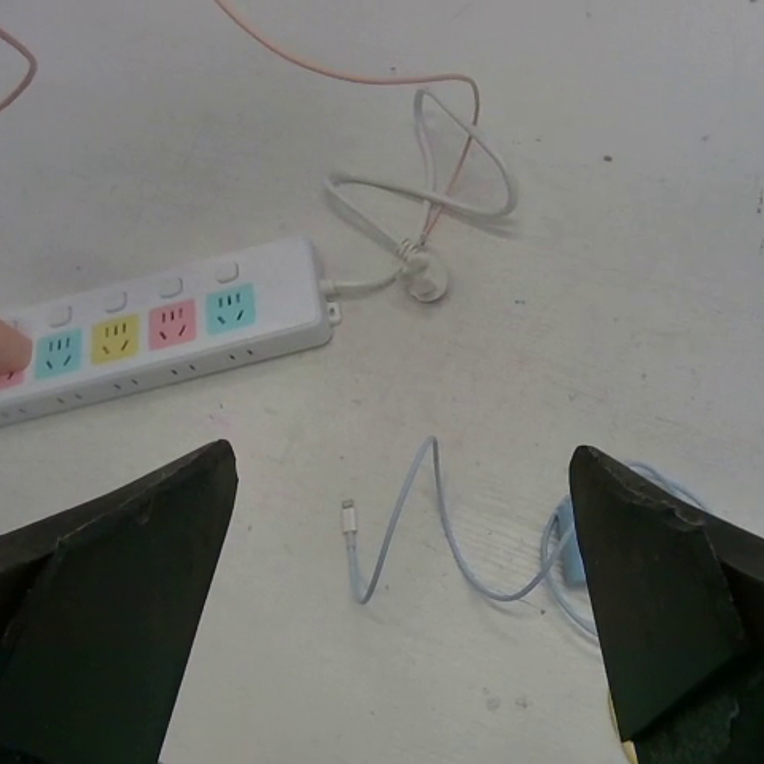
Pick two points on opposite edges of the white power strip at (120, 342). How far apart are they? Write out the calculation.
Real size ≈ 7.9 cm
Endpoints: (106, 289), (133, 392)
Size in pixels = √((133 − 106)² + (392 − 289)²) = 106 px
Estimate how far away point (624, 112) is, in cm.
48.4
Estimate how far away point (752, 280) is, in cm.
41.2
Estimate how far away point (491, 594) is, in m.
0.35
